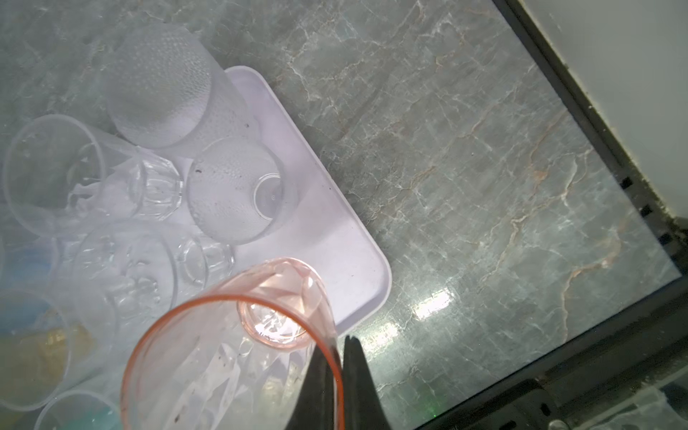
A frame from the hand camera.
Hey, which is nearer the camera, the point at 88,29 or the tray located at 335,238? tray located at 335,238
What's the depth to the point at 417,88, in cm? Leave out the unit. 23.7
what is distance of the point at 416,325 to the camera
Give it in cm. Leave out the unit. 23.3
